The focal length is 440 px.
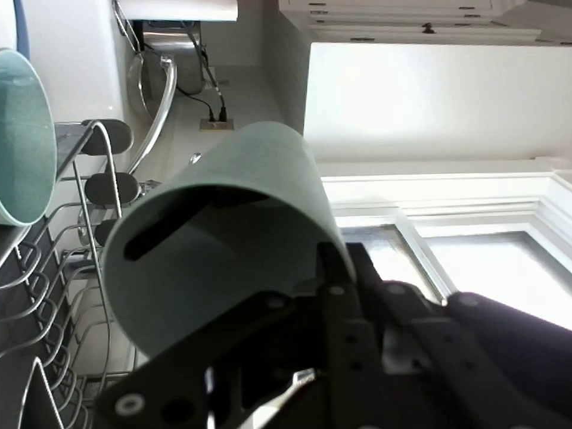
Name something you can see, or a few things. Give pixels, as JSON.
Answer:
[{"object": "dark band", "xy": [170, 228]}]

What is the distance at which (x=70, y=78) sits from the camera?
0.928 meters

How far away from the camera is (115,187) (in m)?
0.486

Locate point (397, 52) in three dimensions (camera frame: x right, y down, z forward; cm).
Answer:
(30.0, -43.7, 120.1)

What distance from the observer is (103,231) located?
51.7 centimetres

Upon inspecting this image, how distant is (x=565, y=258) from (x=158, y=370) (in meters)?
1.317

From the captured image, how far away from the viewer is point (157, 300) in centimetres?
17.0

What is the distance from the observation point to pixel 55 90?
36.58 inches

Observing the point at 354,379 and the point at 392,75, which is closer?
the point at 354,379

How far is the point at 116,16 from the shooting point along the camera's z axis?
1031 mm

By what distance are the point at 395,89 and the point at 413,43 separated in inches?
4.96

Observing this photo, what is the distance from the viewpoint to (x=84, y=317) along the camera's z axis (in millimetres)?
580

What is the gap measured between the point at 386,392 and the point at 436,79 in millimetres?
1298

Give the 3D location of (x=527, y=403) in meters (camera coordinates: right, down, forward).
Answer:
(0.041, 0.033, 0.077)

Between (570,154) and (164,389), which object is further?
(570,154)

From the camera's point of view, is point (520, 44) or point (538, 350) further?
point (520, 44)

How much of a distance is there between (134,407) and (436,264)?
3.410 feet

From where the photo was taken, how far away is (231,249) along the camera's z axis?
0.708 ft
